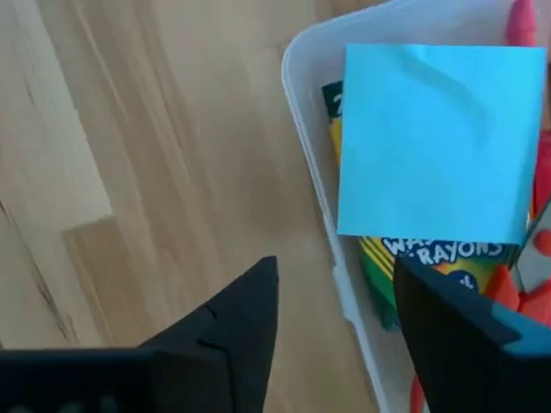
With the camera held level facing south, which way from centre lies the pink-red marker at pixel (x=524, y=23), west or east?
Answer: West.
For someone facing the lens head-on, which arm, left or right, would have to reach across their body to touch the pink-red marker at pixel (x=524, y=23)?
Answer: Right.
